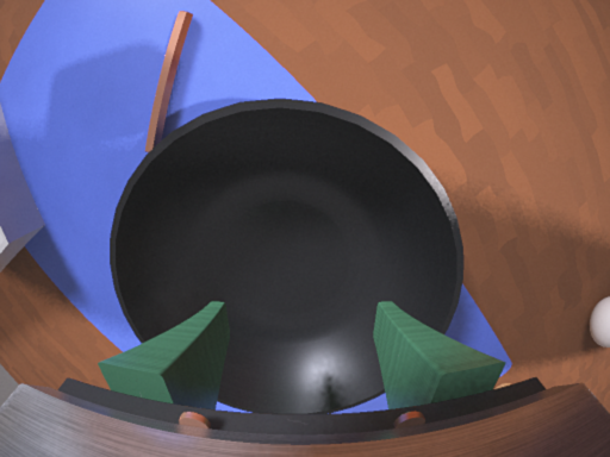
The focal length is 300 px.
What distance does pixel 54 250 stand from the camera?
14.6cm

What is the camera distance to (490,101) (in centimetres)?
11.8

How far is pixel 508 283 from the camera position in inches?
5.93

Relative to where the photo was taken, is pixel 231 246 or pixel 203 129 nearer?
pixel 203 129

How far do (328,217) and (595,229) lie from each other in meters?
0.19

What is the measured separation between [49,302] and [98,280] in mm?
72

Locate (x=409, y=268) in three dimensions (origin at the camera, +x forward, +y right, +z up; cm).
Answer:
(12.4, 4.6, -1.8)

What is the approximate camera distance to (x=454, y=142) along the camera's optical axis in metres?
0.12

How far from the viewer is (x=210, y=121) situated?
8.5 cm

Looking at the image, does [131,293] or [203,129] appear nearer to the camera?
[203,129]

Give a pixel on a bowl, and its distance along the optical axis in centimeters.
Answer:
(286, 248), 13.8 centimeters

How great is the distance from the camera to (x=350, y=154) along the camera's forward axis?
0.10 meters

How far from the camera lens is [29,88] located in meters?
0.11

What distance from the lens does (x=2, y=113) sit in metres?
0.12

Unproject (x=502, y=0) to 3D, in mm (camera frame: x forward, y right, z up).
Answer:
(98, 103, 120)

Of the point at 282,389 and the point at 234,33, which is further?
the point at 282,389

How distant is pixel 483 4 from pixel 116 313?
0.28 m

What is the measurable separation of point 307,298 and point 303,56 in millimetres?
115
